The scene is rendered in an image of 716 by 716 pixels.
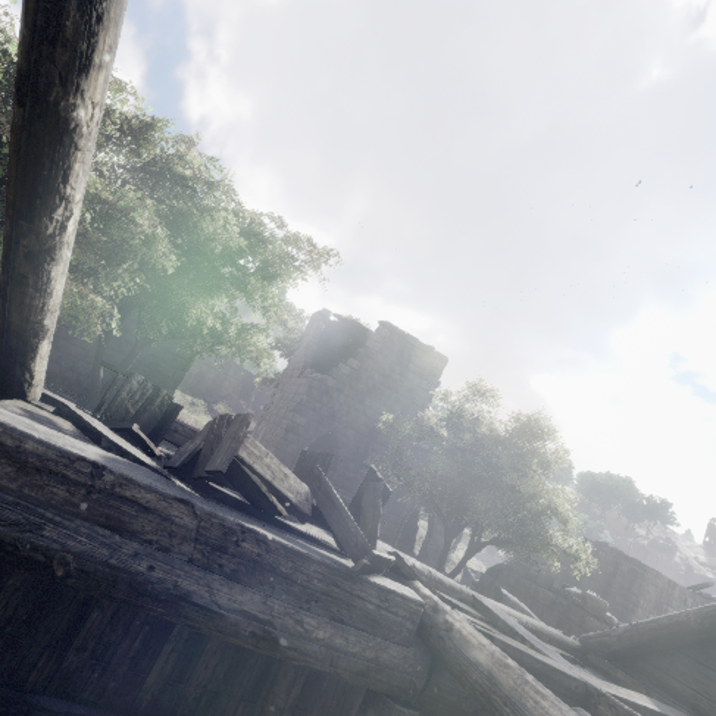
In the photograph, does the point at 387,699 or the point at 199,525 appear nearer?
the point at 199,525

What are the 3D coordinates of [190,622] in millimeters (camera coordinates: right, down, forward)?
(-1259, 2017, 3810)

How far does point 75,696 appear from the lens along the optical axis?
594 centimetres

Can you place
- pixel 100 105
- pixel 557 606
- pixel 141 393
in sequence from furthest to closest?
pixel 557 606 → pixel 141 393 → pixel 100 105

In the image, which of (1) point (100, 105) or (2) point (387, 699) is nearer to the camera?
(1) point (100, 105)

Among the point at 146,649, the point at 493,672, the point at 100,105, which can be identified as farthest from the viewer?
the point at 146,649

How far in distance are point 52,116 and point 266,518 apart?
4067 millimetres

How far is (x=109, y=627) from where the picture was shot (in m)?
6.02

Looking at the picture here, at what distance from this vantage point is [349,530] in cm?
459

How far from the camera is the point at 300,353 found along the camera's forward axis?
25480 millimetres

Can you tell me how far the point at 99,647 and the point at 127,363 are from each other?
897cm

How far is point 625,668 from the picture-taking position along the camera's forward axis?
724 cm

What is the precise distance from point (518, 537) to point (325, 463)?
11.6 meters

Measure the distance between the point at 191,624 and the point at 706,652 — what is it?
6.96 meters

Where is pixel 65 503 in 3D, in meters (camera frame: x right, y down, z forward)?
(-2.10, 1.04, 3.63)

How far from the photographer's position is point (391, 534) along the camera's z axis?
2367cm

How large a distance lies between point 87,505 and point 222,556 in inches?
42.2

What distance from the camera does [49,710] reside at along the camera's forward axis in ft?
19.0

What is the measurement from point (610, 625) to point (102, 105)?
47.4 ft

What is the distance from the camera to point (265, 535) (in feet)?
13.2

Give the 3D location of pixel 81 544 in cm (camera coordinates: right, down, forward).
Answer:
(-195, 132, 358)

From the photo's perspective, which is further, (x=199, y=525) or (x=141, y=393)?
(x=141, y=393)

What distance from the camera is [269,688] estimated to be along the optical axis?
21.6 feet
